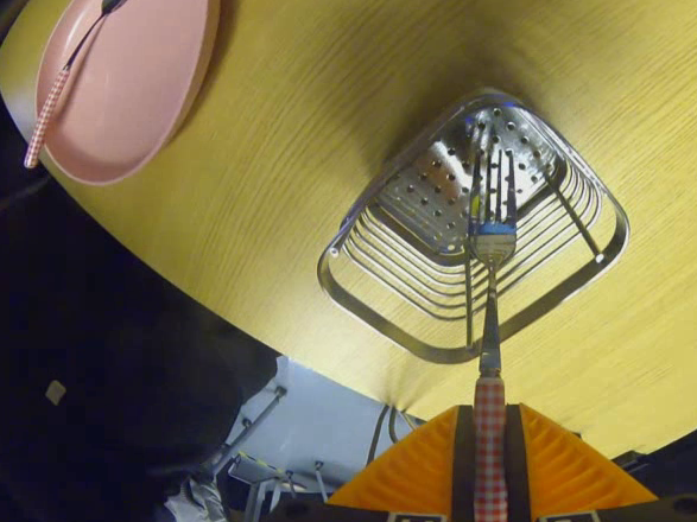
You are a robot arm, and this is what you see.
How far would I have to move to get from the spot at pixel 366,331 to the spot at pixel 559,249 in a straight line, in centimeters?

Best guess: 15.4 centimeters.

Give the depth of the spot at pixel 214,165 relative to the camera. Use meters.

Roughly 0.246 meters from the viewpoint.

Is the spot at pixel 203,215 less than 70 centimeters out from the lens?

Yes.

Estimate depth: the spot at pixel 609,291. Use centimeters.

The depth is 21.6 centimeters.

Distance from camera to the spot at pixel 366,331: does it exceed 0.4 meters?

No.

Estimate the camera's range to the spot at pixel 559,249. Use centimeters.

Maybe 20.6 centimeters.

